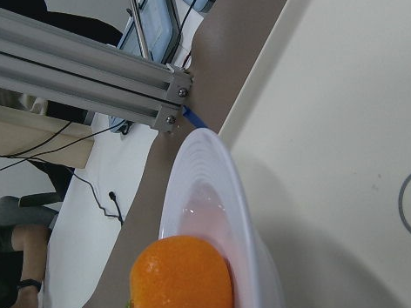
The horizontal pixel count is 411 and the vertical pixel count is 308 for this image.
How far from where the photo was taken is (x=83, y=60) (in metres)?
0.379

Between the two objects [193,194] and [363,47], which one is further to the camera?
[193,194]

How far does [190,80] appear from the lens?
0.428 m

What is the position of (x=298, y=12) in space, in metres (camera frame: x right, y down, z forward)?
(0.068, -0.105, 0.291)

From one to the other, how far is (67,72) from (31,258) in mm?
913

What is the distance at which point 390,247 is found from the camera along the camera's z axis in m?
0.190

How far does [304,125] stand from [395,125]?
70 millimetres

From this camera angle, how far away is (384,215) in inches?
7.77

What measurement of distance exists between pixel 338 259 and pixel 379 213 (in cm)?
3.4

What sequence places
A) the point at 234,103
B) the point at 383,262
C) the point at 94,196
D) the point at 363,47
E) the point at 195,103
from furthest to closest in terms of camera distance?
the point at 94,196
the point at 195,103
the point at 234,103
the point at 363,47
the point at 383,262

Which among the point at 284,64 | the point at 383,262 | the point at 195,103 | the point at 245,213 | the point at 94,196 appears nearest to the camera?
the point at 245,213

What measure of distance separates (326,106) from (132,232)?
0.316 meters

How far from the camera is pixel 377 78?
8.75 inches

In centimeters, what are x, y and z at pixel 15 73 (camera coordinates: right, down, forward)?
(-17.1, -7.3, 36.7)

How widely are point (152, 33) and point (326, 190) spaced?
0.516m

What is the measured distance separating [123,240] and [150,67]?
23.1 cm

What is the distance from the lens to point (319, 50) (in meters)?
0.267

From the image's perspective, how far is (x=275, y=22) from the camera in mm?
320

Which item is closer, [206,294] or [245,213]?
[245,213]

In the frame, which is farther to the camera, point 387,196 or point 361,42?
point 361,42

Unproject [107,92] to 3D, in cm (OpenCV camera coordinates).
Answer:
(-9.6, -6.1, 39.7)

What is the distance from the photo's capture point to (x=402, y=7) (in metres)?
0.216

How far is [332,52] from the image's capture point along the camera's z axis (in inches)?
10.07
